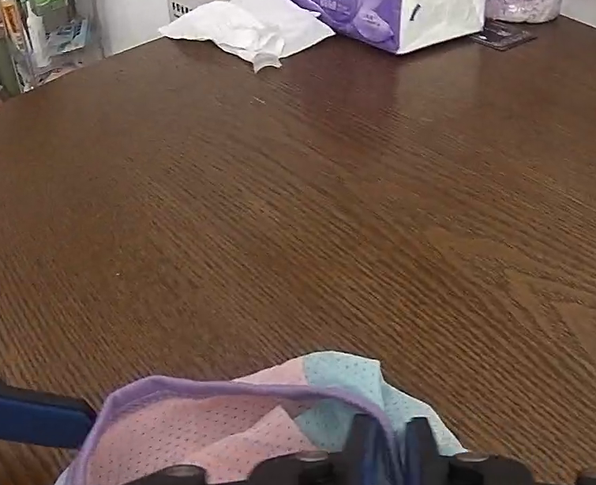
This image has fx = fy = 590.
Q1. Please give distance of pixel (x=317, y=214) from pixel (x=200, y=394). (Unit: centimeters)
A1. roughly 12.8cm

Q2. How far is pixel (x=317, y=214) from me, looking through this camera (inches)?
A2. roughly 10.8in

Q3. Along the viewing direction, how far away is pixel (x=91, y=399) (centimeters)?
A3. roughly 20.1cm

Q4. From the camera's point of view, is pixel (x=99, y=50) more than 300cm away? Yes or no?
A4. no

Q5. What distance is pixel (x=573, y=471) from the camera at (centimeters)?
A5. roughly 16.3cm

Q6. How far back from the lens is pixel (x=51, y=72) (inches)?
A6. roughly 66.2in

